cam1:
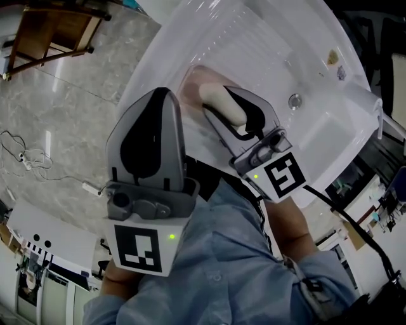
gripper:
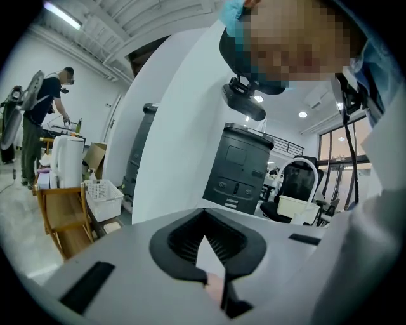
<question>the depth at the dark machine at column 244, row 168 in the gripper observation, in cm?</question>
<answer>about 69.6 cm</answer>
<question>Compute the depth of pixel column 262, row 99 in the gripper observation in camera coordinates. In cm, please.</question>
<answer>about 412.4 cm</answer>
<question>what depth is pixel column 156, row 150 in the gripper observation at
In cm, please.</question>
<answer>about 27.5 cm</answer>
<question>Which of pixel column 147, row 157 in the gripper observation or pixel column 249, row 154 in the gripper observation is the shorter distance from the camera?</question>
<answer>pixel column 147, row 157 in the gripper observation</answer>
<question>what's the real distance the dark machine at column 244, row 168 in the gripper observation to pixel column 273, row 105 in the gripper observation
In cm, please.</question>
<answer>about 597.4 cm</answer>
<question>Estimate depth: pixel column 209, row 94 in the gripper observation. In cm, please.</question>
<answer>about 24.8 cm</answer>
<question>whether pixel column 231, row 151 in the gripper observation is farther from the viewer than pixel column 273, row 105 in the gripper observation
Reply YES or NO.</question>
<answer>NO</answer>
